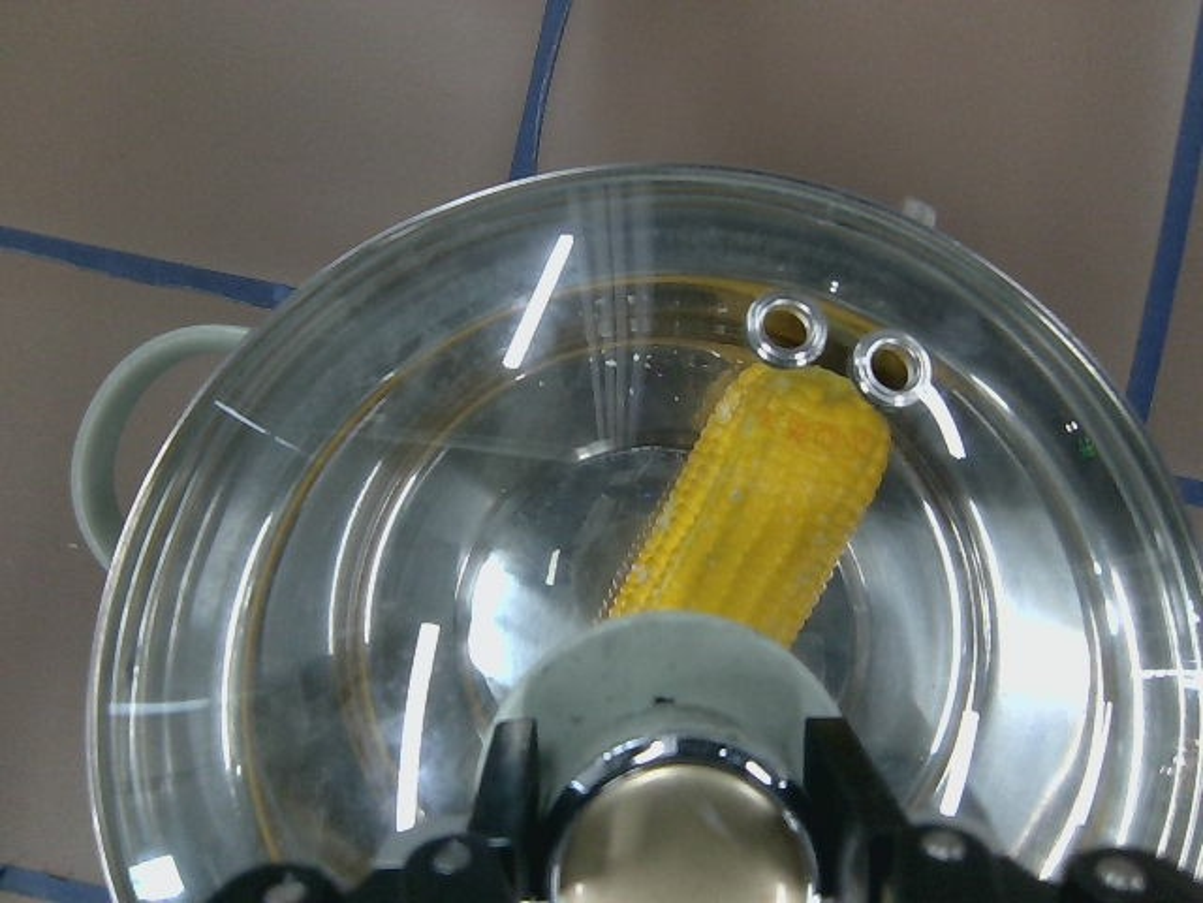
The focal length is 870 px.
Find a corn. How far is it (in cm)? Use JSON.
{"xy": [771, 490], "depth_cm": 22.6}
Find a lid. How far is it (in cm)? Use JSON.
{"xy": [374, 565], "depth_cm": 26.3}
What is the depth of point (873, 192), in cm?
32.4
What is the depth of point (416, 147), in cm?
32.6
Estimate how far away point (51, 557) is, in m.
0.331
